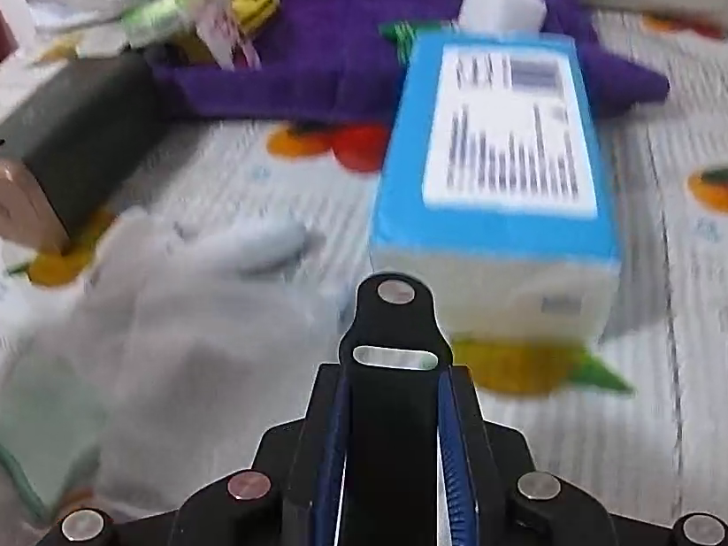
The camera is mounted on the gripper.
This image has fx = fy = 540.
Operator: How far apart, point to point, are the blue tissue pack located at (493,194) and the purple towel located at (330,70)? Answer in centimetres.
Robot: Around 16.0 cm
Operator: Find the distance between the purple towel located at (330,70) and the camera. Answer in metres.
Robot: Around 0.308 m
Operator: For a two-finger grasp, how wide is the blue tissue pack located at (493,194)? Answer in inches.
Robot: Around 3.4 in
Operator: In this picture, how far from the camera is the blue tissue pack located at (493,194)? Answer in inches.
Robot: Around 7.6 in
